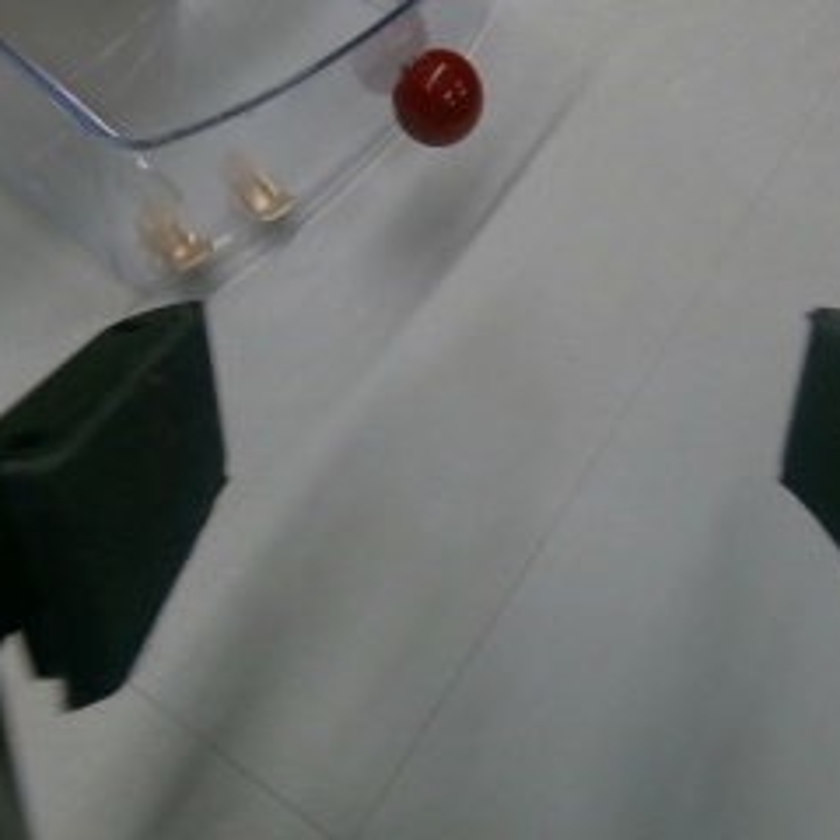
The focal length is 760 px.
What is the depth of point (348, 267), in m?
0.160
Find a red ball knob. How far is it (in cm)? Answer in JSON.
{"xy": [435, 92], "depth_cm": 13.9}
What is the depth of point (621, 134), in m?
0.182
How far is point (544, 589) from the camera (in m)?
0.142
